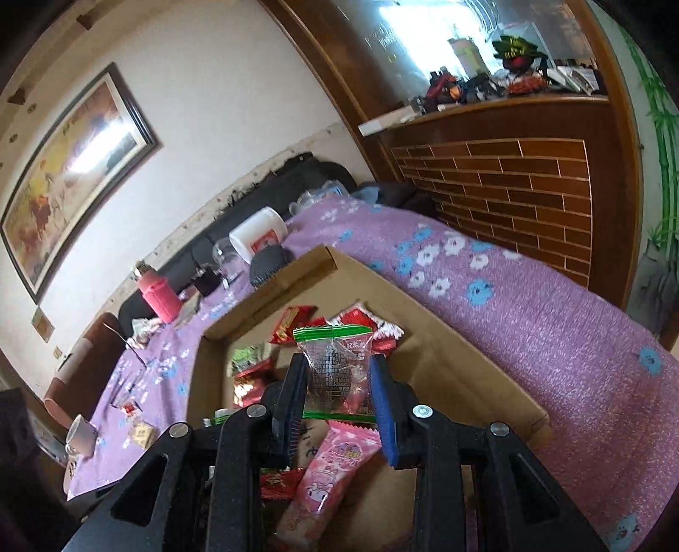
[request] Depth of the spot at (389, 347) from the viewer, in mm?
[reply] ~181 mm.
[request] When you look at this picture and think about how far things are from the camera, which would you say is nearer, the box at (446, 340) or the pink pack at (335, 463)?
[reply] The pink pack.
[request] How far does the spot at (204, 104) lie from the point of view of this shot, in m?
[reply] ~1.238 m.
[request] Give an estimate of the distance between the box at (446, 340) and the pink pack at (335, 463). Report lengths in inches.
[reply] ~3.7 in.
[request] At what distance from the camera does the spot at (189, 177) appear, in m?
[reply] ~1.416 m.
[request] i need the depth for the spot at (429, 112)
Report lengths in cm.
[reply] ~74.5 cm.
